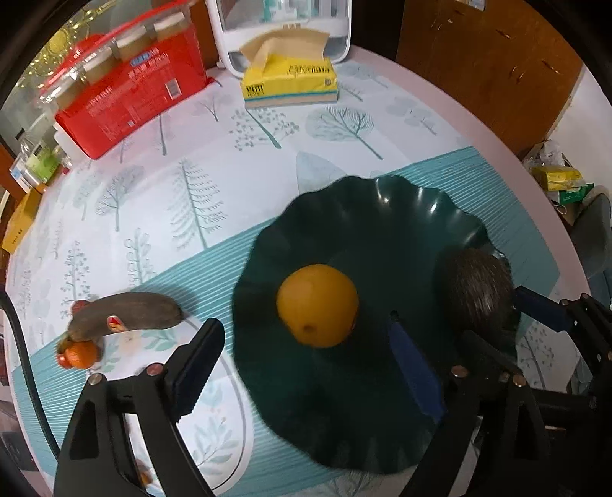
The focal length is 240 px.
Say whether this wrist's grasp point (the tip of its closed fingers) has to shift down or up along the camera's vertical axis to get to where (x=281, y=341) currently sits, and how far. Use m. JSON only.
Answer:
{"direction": "down", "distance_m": 0.024}

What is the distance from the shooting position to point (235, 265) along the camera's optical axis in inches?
7.74

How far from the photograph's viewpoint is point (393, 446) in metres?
0.119

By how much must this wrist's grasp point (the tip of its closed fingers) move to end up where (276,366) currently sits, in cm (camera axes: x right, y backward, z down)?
(-1.9, -1.9, 3.9)

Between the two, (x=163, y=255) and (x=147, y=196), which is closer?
(x=163, y=255)

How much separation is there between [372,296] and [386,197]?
87 millimetres

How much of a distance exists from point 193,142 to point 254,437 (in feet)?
1.137

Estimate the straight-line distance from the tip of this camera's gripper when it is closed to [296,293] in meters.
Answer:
0.016

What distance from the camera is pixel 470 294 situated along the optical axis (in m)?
0.133

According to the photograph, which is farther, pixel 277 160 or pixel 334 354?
pixel 277 160

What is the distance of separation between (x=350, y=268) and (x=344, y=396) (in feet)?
0.323

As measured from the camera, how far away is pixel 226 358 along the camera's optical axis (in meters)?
0.167

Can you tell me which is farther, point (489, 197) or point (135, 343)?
point (489, 197)

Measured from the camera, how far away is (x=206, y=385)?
157 millimetres

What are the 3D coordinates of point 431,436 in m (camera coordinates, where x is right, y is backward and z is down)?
(0.094, -0.118, 0.132)

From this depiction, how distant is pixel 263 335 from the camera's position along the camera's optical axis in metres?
0.156

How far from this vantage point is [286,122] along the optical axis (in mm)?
270

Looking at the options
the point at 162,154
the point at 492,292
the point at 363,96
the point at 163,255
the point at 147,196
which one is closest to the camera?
the point at 492,292

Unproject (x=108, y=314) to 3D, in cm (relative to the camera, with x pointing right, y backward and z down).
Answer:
(-17.2, -14.9, 4.8)

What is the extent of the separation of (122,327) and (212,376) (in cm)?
9.3

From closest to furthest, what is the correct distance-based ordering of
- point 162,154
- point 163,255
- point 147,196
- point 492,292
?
1. point 492,292
2. point 163,255
3. point 147,196
4. point 162,154

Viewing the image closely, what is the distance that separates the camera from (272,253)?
175 mm

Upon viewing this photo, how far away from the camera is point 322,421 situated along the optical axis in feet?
0.440

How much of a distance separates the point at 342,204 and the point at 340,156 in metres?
0.084

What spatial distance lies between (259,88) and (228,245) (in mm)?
229

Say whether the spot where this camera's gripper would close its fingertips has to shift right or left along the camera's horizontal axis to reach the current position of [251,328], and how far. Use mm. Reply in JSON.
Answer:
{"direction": "left", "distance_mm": 36}

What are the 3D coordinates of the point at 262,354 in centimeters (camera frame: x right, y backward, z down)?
(-2.9, -15.0, 6.5)
